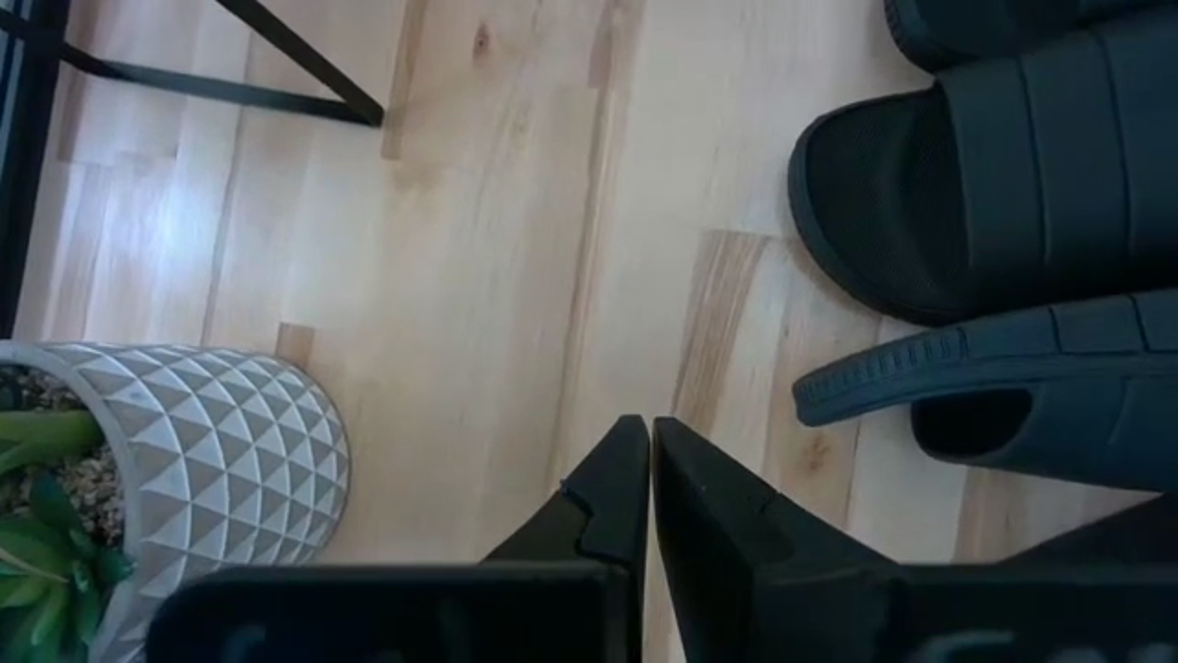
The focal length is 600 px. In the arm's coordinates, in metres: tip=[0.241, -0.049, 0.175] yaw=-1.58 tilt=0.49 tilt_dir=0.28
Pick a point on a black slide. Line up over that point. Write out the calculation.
Black slide: pixel (983, 192)
Where the gripper would land: (673, 421)
Error right in the picture: about 0.115 m
Error up in the picture: about 0.084 m
Picture right, in the arm's axes = (cos(yaw), sin(yaw)) = (cos(-1.58), sin(-1.58)) = (-0.009, -1.000)
Picture up, in the arm's axes = (-sin(yaw), cos(yaw)) = (1.000, -0.009)
Move = error right * picture right + error up * picture up = 0.115 * (-0.009, -1.000) + 0.084 * (1.000, -0.009) = (0.083, -0.116) m
Goal = tip + move = (0.241, -0.049) + (0.083, -0.116) = (0.324, -0.165) m
Length of the move = sqrt(0.083^2 + (-0.116)^2) = 0.143 m
Lined up before moving (within 0.02 m)? 0.143 >= 0.02, so no
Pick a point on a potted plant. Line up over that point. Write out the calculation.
Potted plant: pixel (173, 448)
Where the gripper would land: (673, 421)
Error right in the picture: about -0.174 m
Error up in the picture: about -0.009 m
Picture right, in the arm's axes = (cos(yaw), sin(yaw)) = (cos(-1.58), sin(-1.58)) = (-0.009, -1.000)
Picture up, in the arm's axes = (-sin(yaw), cos(yaw)) = (1.000, -0.009)
Move = error right * picture right + error up * picture up = -0.174 * (-0.009, -1.000) + (-0.009) * (1.000, -0.009) = (-0.007, 0.174) m
Goal = tip + move = (0.241, -0.049) + (-0.007, 0.174) = (0.234, 0.125) m
Length of the move = sqrt((-0.007)^2 + 0.174^2) = 0.174 m
Lined up before moving (within 0.02 m)? 0.174 >= 0.02, so no
